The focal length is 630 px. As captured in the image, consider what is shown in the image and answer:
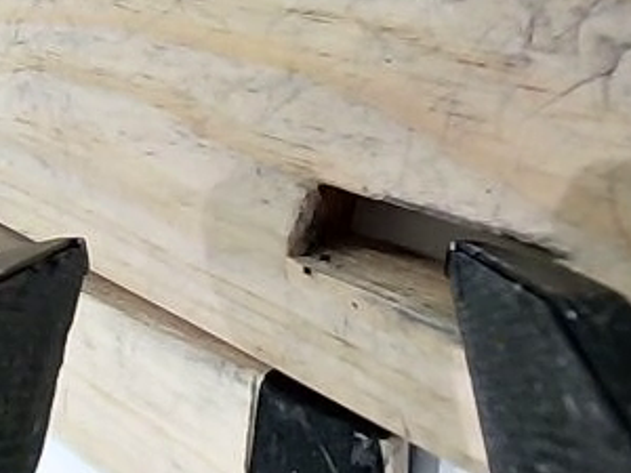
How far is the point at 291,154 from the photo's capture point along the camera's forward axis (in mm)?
109

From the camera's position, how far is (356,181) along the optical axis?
4.07 inches

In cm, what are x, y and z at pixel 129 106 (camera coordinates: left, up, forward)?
(3.8, 2.7, 12.7)

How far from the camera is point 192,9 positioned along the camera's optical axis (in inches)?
4.71

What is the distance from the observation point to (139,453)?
0.13 m

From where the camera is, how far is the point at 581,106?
0.09 metres

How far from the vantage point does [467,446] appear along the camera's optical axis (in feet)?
0.32

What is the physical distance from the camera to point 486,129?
0.09 meters

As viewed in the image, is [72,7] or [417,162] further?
[72,7]

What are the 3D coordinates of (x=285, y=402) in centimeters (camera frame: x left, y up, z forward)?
(0.6, -3.0, 11.5)

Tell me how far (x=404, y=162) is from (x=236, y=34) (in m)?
0.04

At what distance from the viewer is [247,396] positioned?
4.64 inches

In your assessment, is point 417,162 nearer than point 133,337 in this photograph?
Yes

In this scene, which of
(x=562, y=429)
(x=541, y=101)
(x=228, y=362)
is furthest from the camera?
(x=228, y=362)

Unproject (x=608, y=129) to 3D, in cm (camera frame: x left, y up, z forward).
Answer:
(-3.8, 1.4, 8.6)

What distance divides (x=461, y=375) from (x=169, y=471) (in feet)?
0.22

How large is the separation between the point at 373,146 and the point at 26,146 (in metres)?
0.08

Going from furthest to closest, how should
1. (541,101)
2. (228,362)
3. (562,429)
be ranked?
(228,362), (541,101), (562,429)

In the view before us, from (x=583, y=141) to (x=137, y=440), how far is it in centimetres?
10.2

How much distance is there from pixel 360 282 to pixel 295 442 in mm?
34

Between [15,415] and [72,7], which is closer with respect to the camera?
[15,415]

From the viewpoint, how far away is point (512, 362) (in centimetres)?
7.8

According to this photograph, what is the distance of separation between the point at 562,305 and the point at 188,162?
7.5 cm
